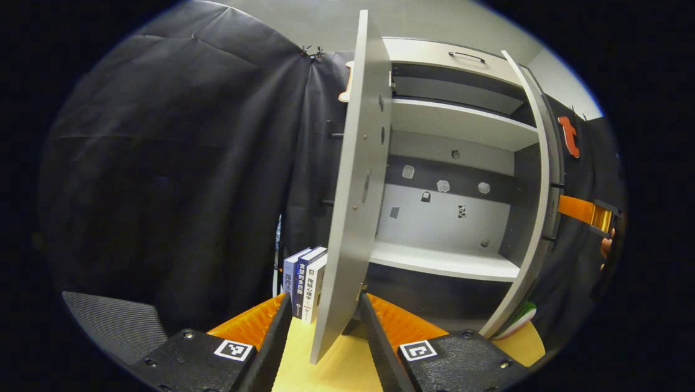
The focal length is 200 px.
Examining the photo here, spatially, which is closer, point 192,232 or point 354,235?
point 354,235

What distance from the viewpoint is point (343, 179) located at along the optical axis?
0.199m

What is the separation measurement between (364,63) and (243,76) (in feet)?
1.680

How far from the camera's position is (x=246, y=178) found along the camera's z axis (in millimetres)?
579

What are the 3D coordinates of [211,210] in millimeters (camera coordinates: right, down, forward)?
(-376, 39, 457)

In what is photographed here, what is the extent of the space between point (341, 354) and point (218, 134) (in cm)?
77.6

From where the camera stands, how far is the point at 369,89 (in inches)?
8.76

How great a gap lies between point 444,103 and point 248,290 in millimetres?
1116

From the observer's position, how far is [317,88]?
0.815 meters

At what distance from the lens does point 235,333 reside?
6.5 centimetres

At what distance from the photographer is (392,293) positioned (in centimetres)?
64.4

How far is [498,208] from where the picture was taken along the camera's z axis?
570 mm

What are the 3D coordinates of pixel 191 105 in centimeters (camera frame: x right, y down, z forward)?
(-38.9, -28.0, 34.4)

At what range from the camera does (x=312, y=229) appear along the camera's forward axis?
839 millimetres

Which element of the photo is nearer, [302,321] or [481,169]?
[302,321]

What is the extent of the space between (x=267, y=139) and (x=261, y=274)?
23.20 inches

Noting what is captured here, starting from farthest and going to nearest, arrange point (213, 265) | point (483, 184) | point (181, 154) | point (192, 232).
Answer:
1. point (483, 184)
2. point (213, 265)
3. point (192, 232)
4. point (181, 154)

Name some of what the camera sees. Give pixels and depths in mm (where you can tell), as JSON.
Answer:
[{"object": "wooden table", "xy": [328, 382]}, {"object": "grey cabinet", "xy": [447, 263], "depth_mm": 447}]
